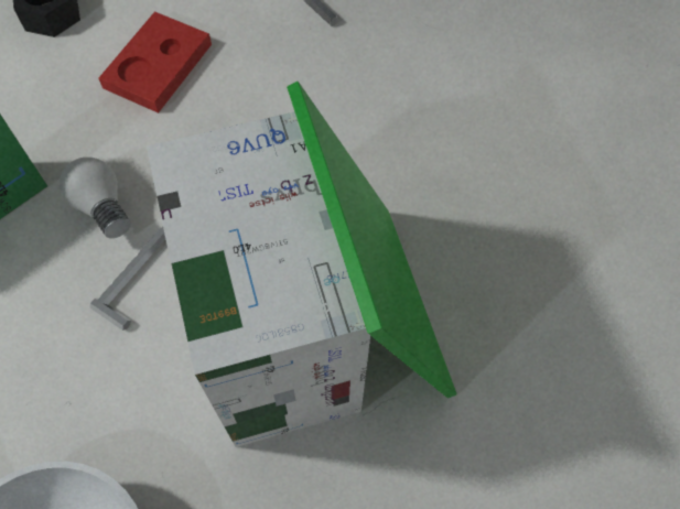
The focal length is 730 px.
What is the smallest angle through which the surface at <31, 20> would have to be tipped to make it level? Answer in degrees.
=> about 90 degrees
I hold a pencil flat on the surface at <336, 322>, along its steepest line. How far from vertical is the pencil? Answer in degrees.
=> about 90 degrees
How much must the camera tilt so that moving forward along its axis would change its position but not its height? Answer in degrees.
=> about 63 degrees
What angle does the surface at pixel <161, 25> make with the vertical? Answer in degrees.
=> about 90 degrees
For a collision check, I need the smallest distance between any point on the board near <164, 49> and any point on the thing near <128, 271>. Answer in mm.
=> about 87 mm
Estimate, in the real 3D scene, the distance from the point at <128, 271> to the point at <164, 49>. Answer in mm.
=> about 166 mm
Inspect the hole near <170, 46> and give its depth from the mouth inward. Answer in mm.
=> about 5 mm
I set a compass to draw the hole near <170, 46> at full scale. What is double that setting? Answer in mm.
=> about 14 mm
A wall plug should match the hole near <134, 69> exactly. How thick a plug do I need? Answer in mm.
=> about 22 mm
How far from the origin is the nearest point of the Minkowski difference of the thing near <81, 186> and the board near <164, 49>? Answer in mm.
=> about 56 mm
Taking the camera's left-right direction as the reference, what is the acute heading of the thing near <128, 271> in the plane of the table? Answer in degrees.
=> about 56 degrees
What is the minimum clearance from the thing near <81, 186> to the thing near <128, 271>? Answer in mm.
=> about 13 mm
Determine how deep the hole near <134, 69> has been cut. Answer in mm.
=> about 4 mm
